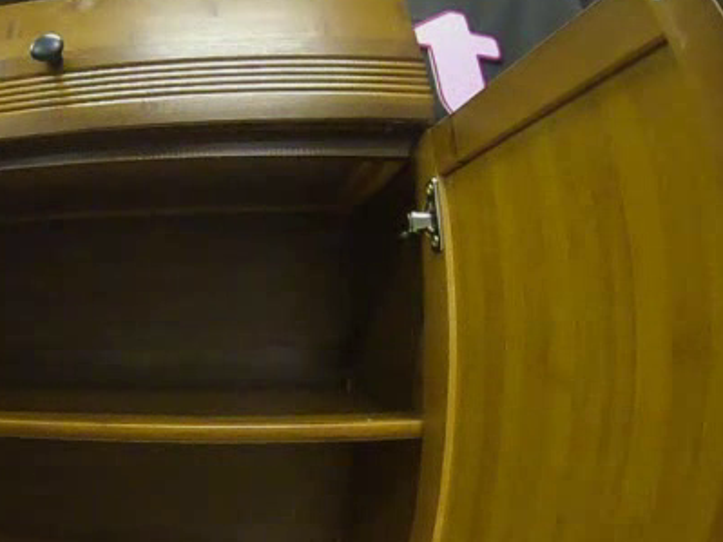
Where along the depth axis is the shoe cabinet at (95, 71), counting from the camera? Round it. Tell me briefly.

It's 16 in away.

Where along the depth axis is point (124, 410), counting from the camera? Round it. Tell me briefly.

It's 18 in away.

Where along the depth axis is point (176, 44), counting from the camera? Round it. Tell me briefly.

It's 16 in away.

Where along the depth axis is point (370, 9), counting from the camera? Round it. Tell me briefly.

It's 18 in away.

